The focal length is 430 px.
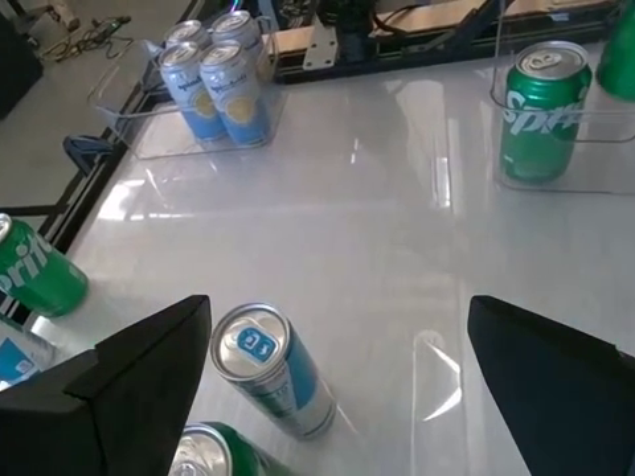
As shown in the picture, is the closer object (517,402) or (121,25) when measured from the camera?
(517,402)

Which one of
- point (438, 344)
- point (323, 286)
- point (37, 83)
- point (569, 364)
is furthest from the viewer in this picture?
point (37, 83)

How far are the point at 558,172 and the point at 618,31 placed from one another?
132 millimetres

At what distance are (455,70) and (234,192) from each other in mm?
347

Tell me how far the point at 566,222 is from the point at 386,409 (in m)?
0.244

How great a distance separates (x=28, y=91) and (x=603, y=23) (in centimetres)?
382.0

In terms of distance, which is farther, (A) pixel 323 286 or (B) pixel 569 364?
(A) pixel 323 286

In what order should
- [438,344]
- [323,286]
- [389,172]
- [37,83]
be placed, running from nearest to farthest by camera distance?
[438,344] → [323,286] → [389,172] → [37,83]

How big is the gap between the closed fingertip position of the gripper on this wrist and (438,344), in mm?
281

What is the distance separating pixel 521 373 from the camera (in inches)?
3.39

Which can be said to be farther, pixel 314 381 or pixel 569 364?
pixel 314 381

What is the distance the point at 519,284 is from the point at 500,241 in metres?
0.050

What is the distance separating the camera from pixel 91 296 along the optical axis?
0.496m

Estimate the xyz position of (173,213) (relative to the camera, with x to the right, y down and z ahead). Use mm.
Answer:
(-187, -32, 552)

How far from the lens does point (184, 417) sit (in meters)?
0.090

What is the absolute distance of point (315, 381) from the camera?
298 millimetres

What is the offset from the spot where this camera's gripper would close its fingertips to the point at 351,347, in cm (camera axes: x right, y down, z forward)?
(2.2, 7.7, 27.2)

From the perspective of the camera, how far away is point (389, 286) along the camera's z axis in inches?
16.19

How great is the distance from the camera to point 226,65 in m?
0.509

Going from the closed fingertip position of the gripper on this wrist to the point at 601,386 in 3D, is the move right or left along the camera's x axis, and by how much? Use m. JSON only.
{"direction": "right", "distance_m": 0.037}

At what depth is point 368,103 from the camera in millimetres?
598

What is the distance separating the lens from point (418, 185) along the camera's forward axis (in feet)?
1.578

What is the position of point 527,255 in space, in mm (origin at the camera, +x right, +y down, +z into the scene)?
(192, 17, 396)

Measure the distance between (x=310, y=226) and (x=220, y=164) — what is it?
189mm

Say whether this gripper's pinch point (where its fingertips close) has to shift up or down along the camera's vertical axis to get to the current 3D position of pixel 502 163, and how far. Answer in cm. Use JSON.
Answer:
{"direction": "up", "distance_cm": 9.6}

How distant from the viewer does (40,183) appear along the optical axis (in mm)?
2399

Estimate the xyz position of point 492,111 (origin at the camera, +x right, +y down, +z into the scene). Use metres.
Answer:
(0.214, -0.154, 0.528)
